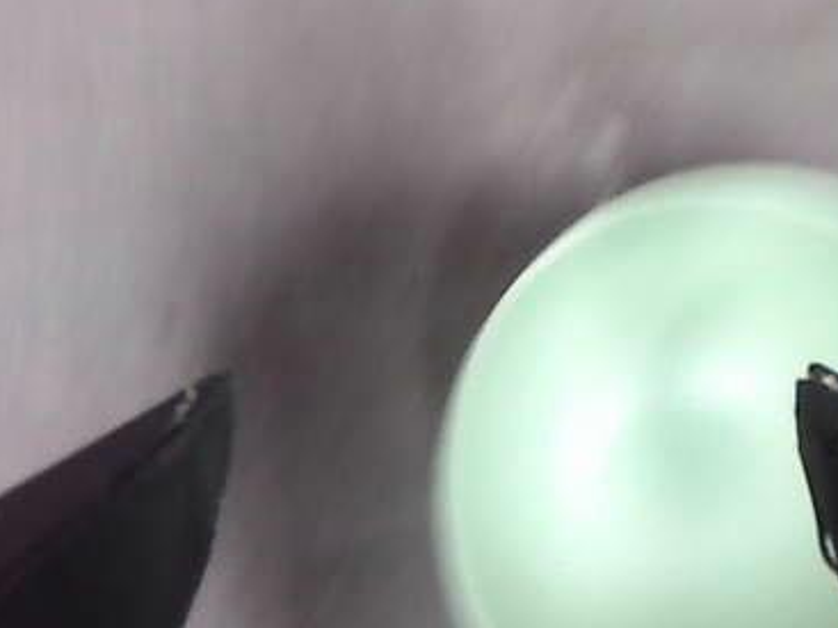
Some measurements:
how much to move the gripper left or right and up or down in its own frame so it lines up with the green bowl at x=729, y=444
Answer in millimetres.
right 64 and down 108
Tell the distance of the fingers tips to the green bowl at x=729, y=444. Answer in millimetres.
197
